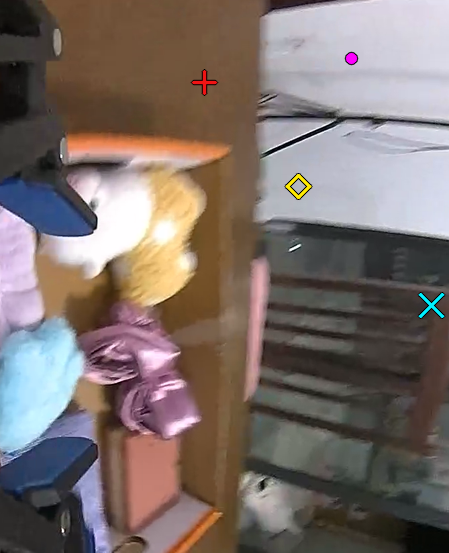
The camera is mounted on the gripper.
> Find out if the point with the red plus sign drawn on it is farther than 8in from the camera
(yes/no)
yes
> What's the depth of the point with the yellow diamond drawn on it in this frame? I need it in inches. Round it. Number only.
76
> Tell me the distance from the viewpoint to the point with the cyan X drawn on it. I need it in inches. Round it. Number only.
43
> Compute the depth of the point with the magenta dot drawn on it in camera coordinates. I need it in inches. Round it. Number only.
62
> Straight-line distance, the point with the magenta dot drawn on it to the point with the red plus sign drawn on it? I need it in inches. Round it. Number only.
52
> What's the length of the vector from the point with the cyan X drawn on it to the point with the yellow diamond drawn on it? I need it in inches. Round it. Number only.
37
